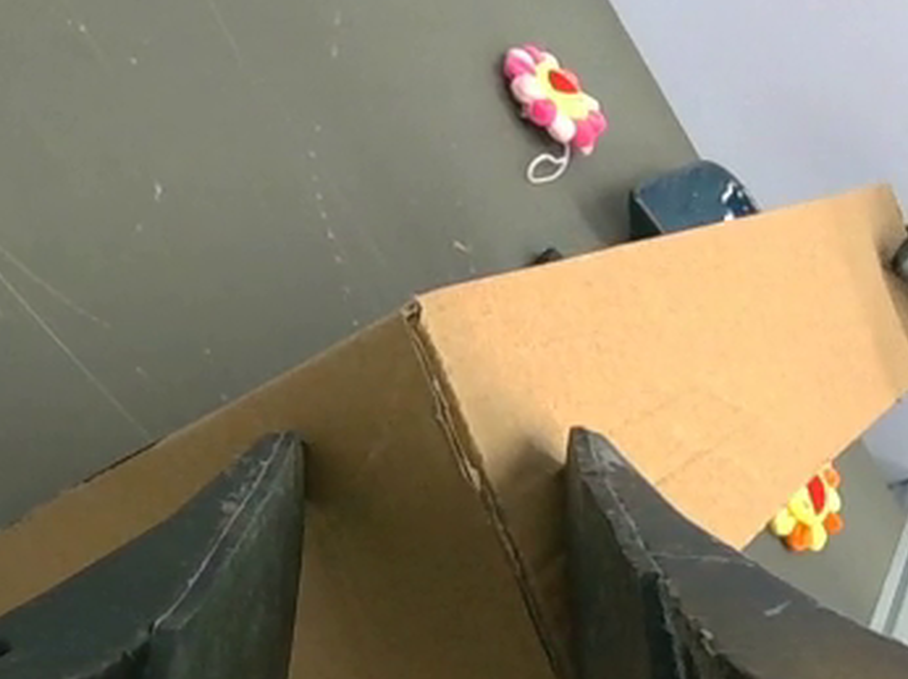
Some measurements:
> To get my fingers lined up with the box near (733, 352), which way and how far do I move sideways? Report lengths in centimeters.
6.1 centimeters to the right
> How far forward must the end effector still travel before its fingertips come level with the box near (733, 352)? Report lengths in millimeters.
49 millimeters
